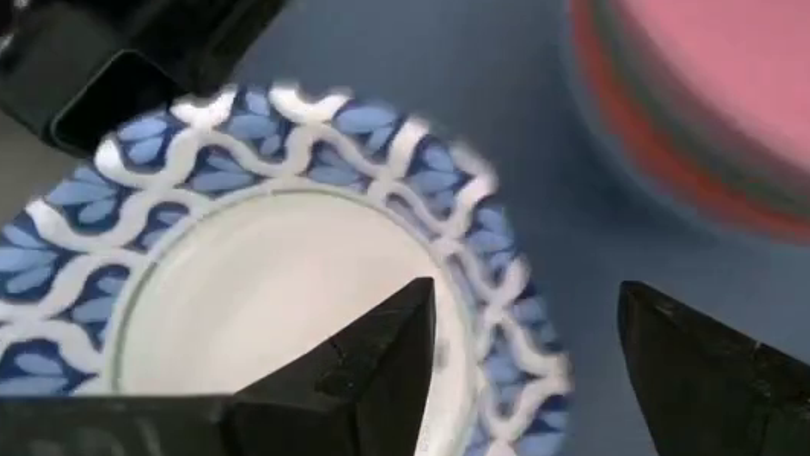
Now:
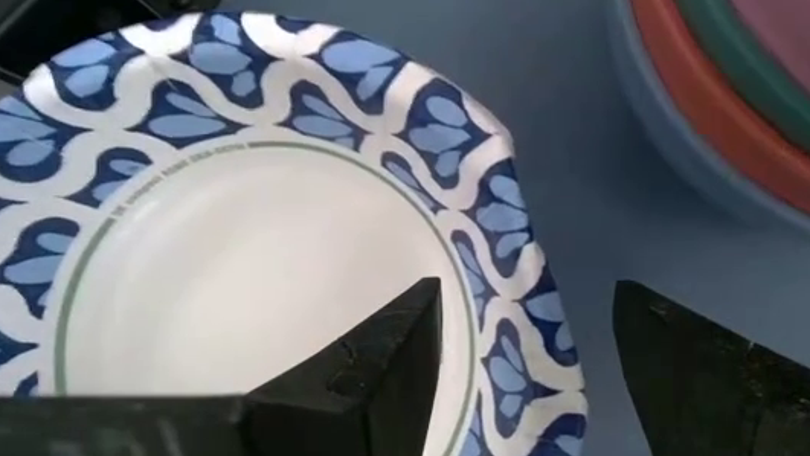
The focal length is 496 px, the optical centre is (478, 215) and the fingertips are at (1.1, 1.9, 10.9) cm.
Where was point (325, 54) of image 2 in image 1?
[338, 119]
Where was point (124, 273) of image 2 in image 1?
[170, 309]
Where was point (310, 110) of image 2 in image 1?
[324, 163]
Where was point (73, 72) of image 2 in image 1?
[135, 145]
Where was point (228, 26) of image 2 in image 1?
[258, 101]
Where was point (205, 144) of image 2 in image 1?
[235, 194]
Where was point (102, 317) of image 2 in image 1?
[153, 348]
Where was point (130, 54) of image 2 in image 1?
[178, 127]
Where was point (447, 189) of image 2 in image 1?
[441, 221]
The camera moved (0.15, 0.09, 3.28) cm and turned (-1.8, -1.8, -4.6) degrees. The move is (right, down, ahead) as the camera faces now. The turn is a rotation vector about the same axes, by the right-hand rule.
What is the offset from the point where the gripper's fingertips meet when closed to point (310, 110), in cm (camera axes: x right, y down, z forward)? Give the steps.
In image 1: (324, 163)
Lens distortion: small
With the camera's turn undone = (324, 163) rotated by (1.8, 1.8, 4.6) degrees = (346, 136)
Disparity in x = 346 − 310 = 36 px
Pixels from centre = 346 − 478 = -132 px
Depth = (focal length × move right − pixels from centre × move ahead) ÷ disparity = (496 × 0.15 − (-132) × 3.28) ÷ 36 = (74.4 − (-432.96)) ÷ 36 = 507.36 ÷ 36 = 14.1 cm
Right of the camera = (x − centre x) × depth ÷ focal length = (310 − 478) × 14.1 ÷ 496 = -4.8 cm
Down from the camera = (y − centre y) × depth ÷ focal length = (110 − 215) × 14.1 ÷ 496 = -3.0 cm
From the fingertips = (right, down, depth) − fingertips = (-4.8, -3.0, 14.1) − (1.1, 1.9, 10.9) = (-5.9, -4.9, 3.2) cm
Is that point where the fingertips would close? no
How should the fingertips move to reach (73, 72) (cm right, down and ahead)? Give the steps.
In image 1: (135, 145)
Lens distortion: small
With the camera's turn undone = (135, 145) rotated by (1.8, 1.8, 4.6) degrees = (163, 104)
Disparity in x = 163 − 73 = 90 px
Pixels from centre = 163 − 478 = -315 px
Depth = (focal length × move right − pixels from centre × move ahead) ÷ disparity = (496 × 0.15 − (-315) × 3.28) ÷ 90 = (74.4 − (-1033.2)) ÷ 90 = 1107.6 ÷ 90 = 12.3 cm
Right of the camera ≈ -10.2 cm
Down from the camera ≈ -3.6 cm
From the fingertips = (right, down, depth) − fingertips = (-10.2, -3.6, 12.3) − (1.1, 1.9, 10.9) = (-11.3, -5.5, 1.4) cm
Is that point where the fingertips would close? no
